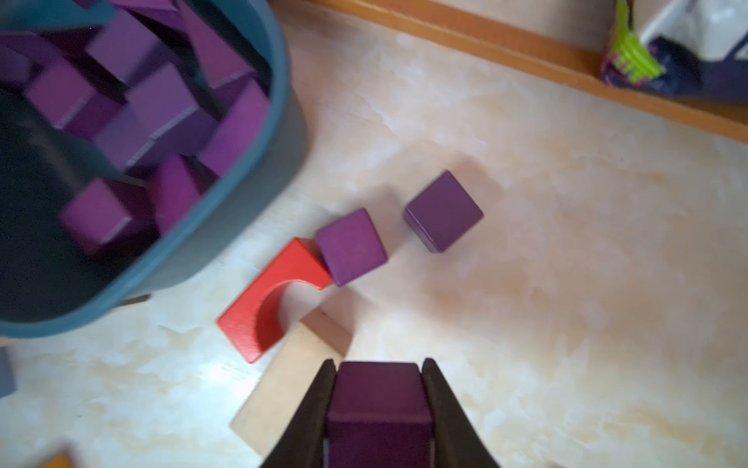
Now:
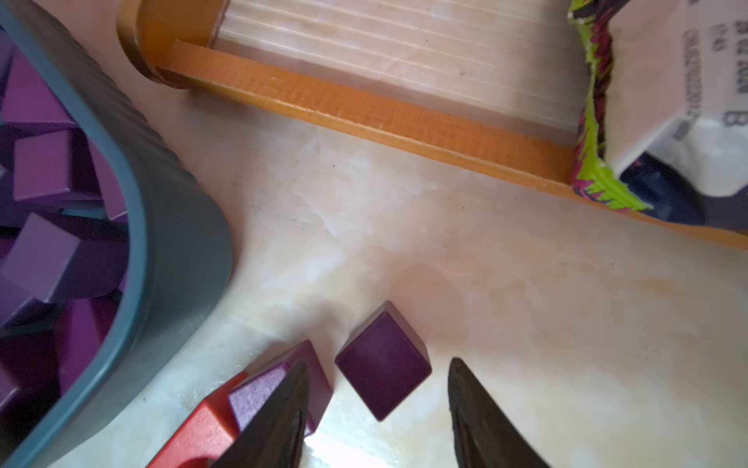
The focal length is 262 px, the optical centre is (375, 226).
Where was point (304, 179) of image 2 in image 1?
[365, 83]
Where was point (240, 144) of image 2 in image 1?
[309, 50]
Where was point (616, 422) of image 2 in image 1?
[619, 282]
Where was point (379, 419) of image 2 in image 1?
[440, 250]
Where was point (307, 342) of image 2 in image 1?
[368, 215]
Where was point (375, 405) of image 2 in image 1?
[438, 240]
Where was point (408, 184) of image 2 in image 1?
[456, 90]
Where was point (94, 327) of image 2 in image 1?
[190, 182]
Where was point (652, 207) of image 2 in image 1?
[663, 80]
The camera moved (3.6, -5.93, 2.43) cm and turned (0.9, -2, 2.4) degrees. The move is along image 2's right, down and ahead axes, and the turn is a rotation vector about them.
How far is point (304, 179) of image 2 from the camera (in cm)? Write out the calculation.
Match in image 1: (365, 83)
Lens distortion: small, but non-square pixels can throw off triangulation
Depth by eye ≈ 14.7 cm
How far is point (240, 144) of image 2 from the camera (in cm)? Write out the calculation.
Match in image 1: (309, 50)
Lens distortion: small, but non-square pixels can throw off triangulation
Depth by eye ≈ 15.2 cm
